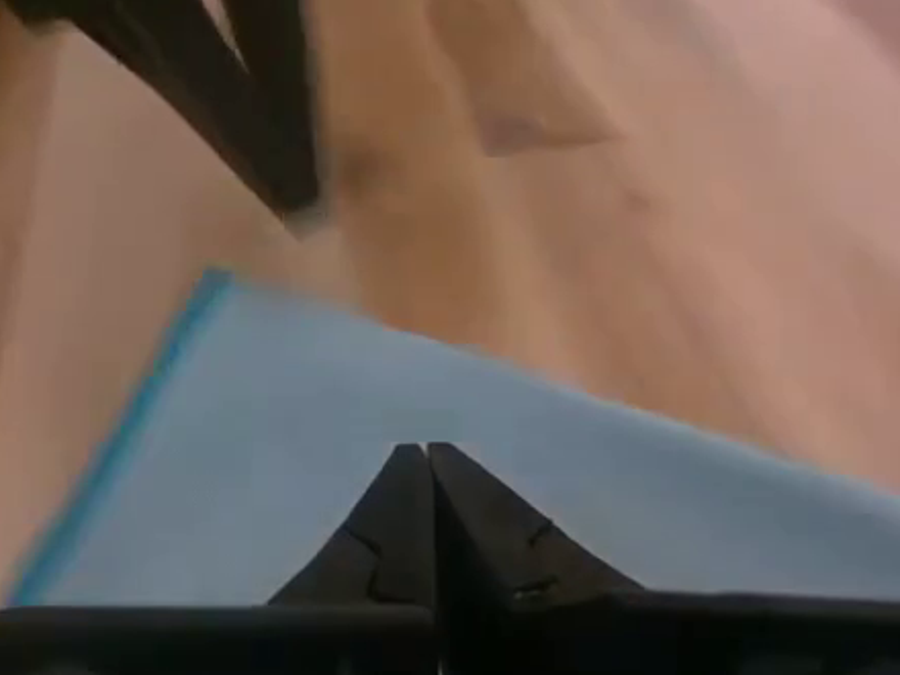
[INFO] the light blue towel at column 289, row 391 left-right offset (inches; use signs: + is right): -1
